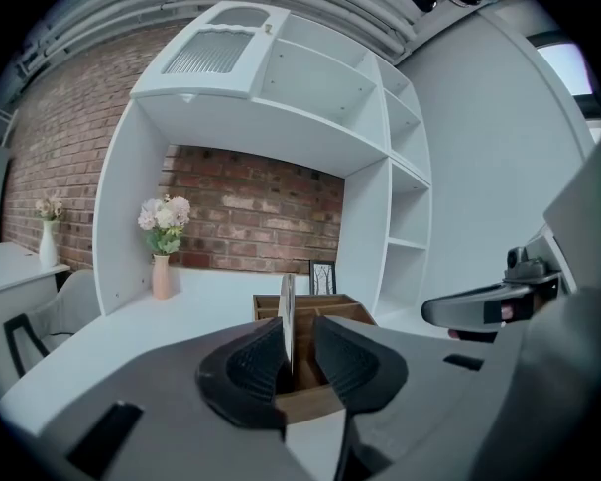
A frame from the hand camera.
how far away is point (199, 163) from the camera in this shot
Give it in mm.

474 millimeters, roughly.

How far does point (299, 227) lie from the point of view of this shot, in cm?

Roughly 62.8 centimeters from the viewpoint.

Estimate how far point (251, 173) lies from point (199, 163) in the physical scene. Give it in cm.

~20.8 centimeters

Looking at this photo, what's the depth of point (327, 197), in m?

The camera is 0.668 meters from point (327, 197).

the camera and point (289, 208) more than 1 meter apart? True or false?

False.

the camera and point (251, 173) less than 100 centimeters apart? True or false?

True.

